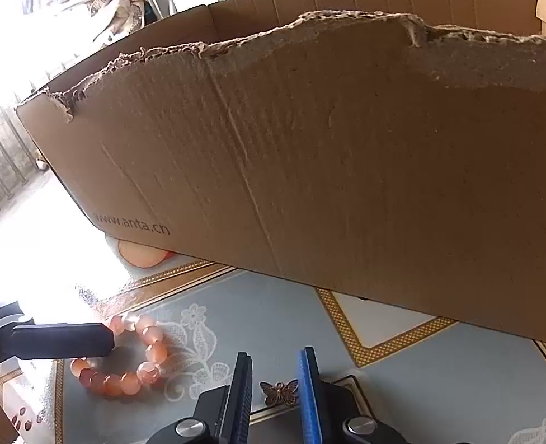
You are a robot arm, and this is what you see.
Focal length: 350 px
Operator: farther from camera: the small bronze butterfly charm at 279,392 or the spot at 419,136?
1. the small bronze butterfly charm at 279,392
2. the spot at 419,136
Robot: 1
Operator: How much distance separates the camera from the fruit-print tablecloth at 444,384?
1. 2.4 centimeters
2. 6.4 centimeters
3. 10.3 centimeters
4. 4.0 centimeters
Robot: 3
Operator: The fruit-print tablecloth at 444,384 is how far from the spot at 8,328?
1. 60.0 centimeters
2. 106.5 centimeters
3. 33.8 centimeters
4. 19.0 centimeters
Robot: 4
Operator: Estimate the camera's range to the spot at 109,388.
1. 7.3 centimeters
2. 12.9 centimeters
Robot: 2
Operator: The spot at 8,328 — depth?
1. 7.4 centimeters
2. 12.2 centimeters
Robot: 2
